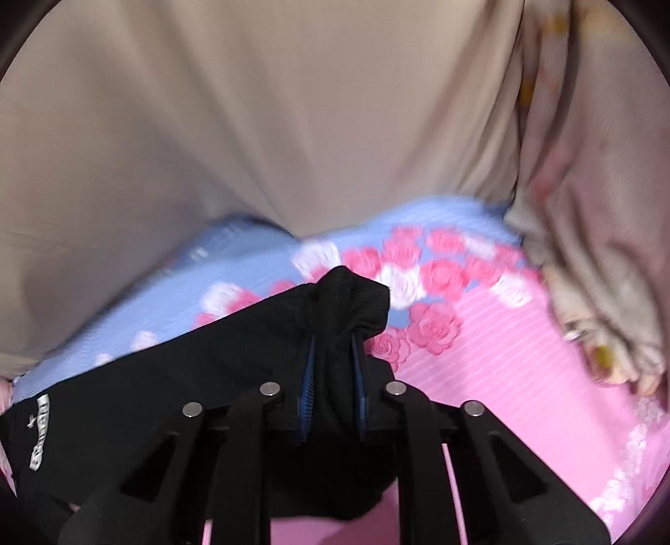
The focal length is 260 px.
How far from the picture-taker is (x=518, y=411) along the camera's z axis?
0.12 m

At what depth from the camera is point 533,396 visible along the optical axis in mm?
127

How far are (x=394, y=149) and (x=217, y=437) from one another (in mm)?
230

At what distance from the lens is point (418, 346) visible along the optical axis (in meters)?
0.17

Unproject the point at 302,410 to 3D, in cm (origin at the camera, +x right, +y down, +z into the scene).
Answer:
(-1.0, 4.4, 7.3)

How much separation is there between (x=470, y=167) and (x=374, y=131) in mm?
118

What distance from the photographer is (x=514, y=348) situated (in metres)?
0.15

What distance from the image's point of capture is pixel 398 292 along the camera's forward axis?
0.657 feet

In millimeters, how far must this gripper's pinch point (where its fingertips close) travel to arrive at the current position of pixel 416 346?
72

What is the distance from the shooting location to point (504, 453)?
0.05 metres

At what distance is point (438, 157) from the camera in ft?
0.70

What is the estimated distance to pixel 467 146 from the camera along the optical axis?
0.21m

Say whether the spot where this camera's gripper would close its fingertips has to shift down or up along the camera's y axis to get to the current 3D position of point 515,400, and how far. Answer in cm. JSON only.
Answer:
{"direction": "down", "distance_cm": 5.3}

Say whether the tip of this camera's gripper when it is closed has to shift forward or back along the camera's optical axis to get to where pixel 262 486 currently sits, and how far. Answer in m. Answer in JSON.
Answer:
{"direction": "back", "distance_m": 0.087}

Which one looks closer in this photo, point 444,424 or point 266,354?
point 444,424

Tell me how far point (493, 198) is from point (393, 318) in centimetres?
19.8

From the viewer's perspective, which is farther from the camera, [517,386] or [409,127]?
[409,127]

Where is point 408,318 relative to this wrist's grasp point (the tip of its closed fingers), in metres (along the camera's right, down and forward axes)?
(0.055, -0.002, 0.055)

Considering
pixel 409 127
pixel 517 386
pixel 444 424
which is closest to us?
pixel 444 424

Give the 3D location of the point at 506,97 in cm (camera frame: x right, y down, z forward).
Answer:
(16.0, -16.1, 15.4)

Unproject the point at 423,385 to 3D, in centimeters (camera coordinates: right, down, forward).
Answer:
(6.1, 7.6, 15.5)

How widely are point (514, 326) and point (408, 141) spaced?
0.585 feet

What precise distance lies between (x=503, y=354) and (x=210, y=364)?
22.0 cm

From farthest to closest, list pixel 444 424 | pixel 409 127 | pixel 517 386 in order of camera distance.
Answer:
pixel 409 127 → pixel 517 386 → pixel 444 424

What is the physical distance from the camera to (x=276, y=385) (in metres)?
0.08

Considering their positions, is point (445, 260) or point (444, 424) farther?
point (445, 260)

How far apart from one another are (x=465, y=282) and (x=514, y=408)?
0.363 feet
